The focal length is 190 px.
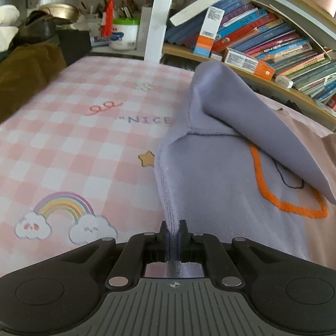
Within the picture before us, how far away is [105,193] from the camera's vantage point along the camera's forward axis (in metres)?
0.185

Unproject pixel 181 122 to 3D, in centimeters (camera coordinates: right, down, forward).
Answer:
(1.8, -6.0, 25.1)

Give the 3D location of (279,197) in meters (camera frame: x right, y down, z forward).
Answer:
(0.135, 0.034, 0.204)

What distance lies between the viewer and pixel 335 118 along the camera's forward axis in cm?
45.5

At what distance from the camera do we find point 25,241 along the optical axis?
0.438 feet

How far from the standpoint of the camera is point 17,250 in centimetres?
12.6

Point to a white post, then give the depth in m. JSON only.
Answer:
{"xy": [153, 31], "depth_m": 0.385}

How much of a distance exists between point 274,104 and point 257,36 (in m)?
0.212

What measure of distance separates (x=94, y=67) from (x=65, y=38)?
142 millimetres

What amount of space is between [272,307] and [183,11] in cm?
49.7

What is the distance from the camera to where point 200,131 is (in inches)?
9.71

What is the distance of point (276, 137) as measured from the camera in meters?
0.228

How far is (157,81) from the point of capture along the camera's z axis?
37.2 cm

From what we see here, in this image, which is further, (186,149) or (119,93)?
(119,93)

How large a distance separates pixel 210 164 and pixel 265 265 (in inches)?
6.33

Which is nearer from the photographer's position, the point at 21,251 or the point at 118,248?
the point at 118,248

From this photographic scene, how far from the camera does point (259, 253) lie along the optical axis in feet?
0.248
